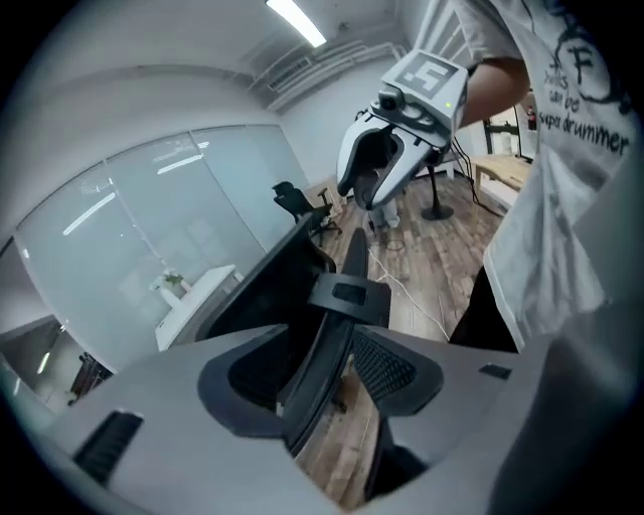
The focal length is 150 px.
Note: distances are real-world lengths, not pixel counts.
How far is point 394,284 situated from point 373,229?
0.987m

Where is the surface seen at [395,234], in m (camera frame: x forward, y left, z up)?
(1.721, -0.881, 0.256)

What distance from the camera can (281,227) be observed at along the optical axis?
2494 mm

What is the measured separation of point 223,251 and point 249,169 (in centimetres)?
135.7

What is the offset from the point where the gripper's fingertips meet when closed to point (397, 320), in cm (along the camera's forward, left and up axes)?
(83.2, -51.0, -39.2)

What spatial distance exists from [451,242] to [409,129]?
1619 mm

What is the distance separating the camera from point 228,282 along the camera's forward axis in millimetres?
1079

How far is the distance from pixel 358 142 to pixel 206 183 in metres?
2.081

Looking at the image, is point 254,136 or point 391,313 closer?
point 391,313

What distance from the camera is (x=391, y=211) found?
1794 mm

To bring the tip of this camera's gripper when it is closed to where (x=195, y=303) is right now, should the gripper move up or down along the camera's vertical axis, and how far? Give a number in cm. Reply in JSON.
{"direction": "down", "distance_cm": 28.0}

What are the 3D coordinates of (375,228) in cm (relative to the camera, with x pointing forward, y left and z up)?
(199.9, -72.4, 37.4)

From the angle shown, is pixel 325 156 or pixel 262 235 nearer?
pixel 262 235

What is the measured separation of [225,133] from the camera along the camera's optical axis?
1.654 metres

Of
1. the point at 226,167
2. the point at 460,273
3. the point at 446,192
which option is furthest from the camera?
the point at 446,192

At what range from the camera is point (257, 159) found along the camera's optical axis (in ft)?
7.150

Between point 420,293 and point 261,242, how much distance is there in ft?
6.594

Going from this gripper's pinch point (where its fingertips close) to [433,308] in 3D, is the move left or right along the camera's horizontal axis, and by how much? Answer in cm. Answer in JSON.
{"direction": "right", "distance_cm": 75.5}

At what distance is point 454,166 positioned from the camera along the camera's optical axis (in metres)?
2.446

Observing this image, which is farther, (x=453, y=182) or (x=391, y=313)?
(x=453, y=182)

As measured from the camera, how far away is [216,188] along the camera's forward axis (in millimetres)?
1581

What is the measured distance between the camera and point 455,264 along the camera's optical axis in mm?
1054

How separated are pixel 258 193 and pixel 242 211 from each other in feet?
1.526

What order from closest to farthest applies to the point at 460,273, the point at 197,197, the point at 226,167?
the point at 460,273 → the point at 197,197 → the point at 226,167

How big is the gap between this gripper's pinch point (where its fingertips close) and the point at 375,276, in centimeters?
134.6

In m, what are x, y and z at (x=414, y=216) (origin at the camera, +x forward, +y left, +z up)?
(1.856, -1.241, 0.537)

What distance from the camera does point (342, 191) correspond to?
0.172m
